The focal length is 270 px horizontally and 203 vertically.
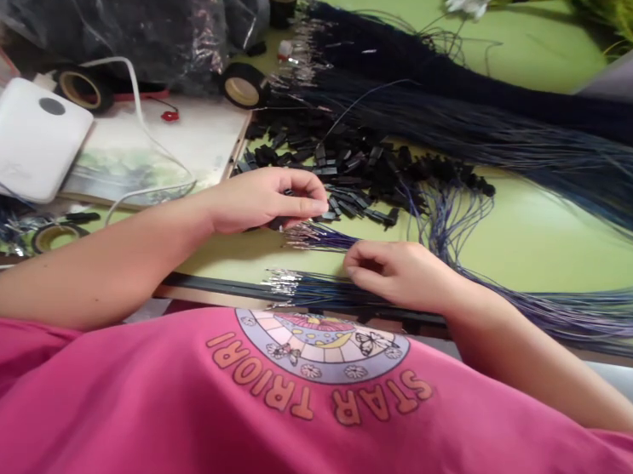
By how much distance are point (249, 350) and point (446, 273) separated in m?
0.176

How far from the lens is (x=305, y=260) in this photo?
0.311 m

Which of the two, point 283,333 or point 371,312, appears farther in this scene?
point 371,312

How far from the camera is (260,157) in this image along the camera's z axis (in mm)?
338

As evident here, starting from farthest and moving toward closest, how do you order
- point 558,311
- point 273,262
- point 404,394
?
point 558,311, point 273,262, point 404,394

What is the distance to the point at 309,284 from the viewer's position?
296 millimetres

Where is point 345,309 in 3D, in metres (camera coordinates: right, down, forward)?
(0.032, 0.109, 0.300)

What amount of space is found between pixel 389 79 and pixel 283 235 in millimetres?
312

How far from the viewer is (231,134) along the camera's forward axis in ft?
1.080

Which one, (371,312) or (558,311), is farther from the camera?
(558,311)

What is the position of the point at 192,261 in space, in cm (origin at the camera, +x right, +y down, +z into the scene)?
(-14.1, 3.7, 28.4)

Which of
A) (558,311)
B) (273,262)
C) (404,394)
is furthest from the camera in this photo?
(558,311)

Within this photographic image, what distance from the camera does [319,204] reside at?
0.242 m

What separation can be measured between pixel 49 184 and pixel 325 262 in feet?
1.032

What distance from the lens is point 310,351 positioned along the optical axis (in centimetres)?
17.4

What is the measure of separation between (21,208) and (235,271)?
25.7 cm

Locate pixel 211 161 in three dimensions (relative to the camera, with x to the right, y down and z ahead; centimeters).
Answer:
(-12.1, -11.4, 30.4)

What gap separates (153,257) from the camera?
0.673 ft

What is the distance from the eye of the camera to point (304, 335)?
183 mm

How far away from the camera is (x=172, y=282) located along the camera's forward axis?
274 millimetres

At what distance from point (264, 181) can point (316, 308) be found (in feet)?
0.604

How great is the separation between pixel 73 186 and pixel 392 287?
0.355 meters
